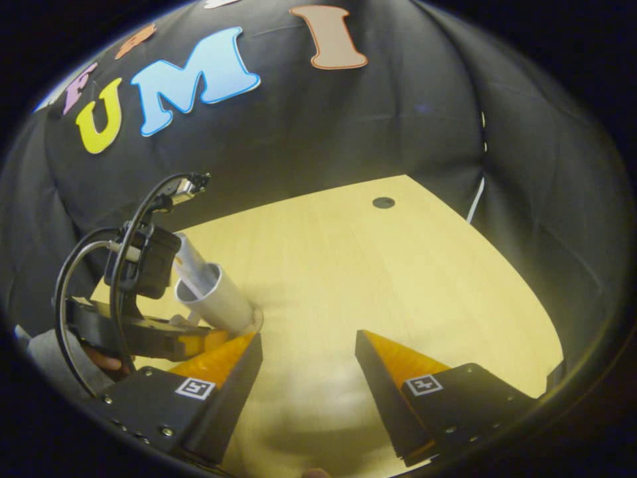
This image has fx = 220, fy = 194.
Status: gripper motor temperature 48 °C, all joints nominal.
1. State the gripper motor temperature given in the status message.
The gripper motor temperature is 48 °C.
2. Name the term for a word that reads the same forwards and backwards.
A word that reads the same in both directions is called a palindrome.
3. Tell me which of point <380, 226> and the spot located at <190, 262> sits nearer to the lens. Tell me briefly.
Going with the spot located at <190, 262>.
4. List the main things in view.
Table, cup, grippers, cables, colourful letters, black curtain
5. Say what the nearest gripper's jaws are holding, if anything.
The nearest gripper's jaws aren't holding anything.
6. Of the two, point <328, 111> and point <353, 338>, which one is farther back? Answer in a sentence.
That would be point <328, 111>.
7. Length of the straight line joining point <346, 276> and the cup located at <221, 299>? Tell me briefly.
roughly 20.3 centimetres
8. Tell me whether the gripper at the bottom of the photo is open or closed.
It is open, with a wide gap between its two jaws.
